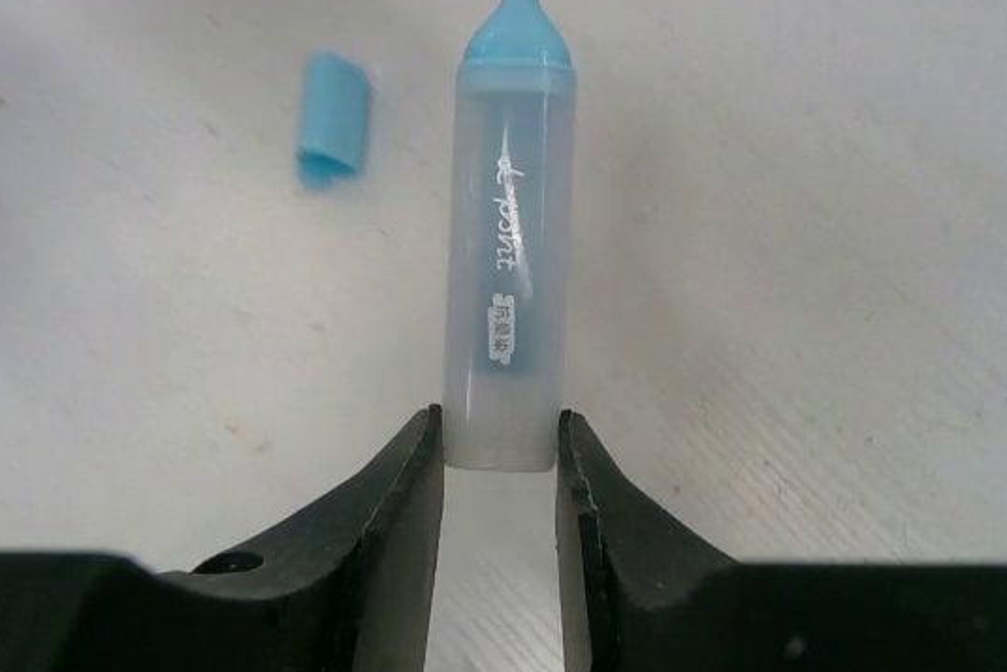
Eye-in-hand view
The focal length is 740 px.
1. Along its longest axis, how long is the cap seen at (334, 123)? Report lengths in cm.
Somewhere around 4.5 centimetres.
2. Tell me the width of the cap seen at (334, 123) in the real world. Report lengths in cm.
About 2.2 centimetres, judging by the image.
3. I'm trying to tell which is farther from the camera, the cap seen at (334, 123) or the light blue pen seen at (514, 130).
Looks like the cap.
